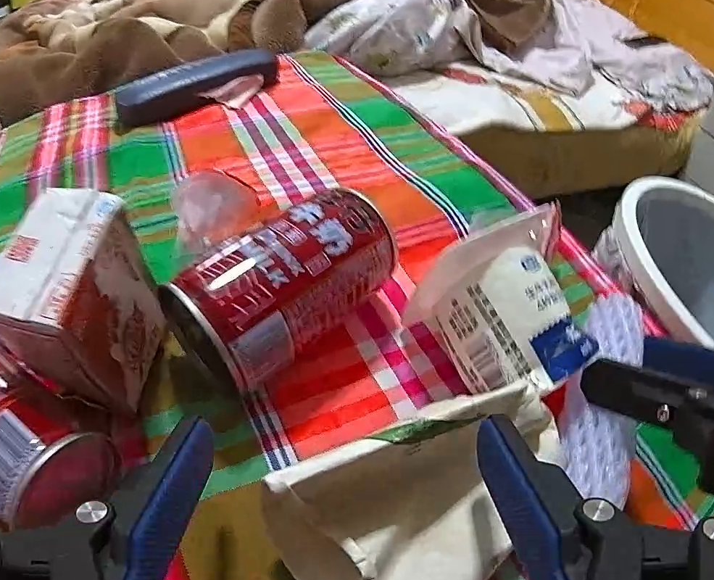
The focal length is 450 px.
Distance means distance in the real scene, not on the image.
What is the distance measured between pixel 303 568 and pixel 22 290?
0.115 metres

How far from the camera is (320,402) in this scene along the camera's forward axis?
0.540 ft

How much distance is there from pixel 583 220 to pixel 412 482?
121.1 cm

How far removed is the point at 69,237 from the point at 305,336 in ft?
0.282

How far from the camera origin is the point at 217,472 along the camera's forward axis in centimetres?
14.1

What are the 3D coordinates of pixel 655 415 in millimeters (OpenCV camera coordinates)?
(98, 40, 118)

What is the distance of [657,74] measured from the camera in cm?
89.3

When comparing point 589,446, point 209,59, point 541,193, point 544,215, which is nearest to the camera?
point 589,446

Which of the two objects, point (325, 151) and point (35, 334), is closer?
point (35, 334)

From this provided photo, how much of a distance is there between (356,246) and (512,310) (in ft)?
0.199

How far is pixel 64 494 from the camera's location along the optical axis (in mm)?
102

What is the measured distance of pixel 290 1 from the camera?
1.685ft

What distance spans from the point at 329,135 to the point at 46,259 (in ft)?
0.759

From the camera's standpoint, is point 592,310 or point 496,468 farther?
point 592,310

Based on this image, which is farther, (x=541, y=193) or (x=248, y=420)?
(x=541, y=193)

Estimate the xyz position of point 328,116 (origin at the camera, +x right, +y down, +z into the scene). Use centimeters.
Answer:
(-2.2, -13.3, 32.4)

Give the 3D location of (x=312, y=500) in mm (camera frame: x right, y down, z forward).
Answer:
(-11, 54, 105)

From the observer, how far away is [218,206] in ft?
0.642

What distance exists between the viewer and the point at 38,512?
0.298ft

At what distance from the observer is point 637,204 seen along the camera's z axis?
291 mm

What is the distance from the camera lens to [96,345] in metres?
0.120

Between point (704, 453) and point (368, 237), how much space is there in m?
0.135

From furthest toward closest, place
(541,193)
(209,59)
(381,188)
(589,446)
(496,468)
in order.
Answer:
(541,193) → (209,59) → (381,188) → (589,446) → (496,468)
